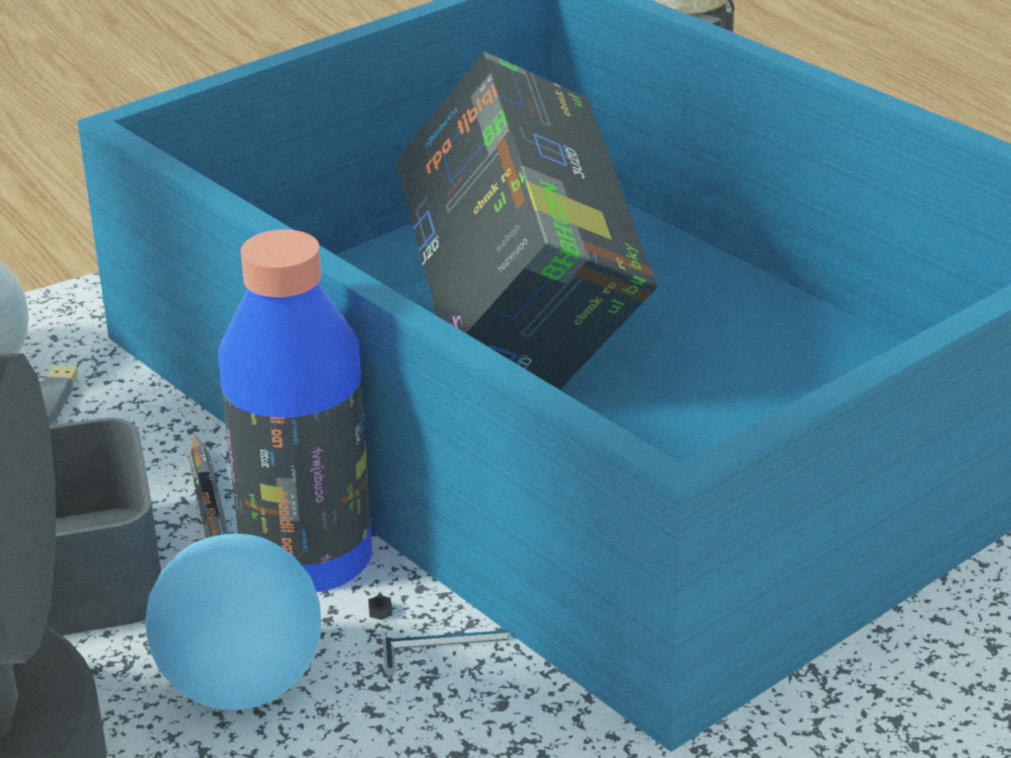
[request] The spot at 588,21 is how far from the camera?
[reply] The range from the camera to the spot at 588,21 is 42.8 in.
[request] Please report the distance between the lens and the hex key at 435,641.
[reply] The image puts the hex key at 435,641 at a depth of 31.7 in.
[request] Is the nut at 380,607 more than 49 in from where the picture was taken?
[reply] No.
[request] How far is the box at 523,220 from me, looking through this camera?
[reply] From the lens, the box at 523,220 is about 35.0 in away.
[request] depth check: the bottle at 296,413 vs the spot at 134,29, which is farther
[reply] Between the bottle at 296,413 and the spot at 134,29, the more distant from the lens is the spot at 134,29.
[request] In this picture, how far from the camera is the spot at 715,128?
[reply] The spot at 715,128 appears at a camera distance of 41.0 in.
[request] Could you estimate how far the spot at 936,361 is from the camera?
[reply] The camera is separated from the spot at 936,361 by 30.2 in.
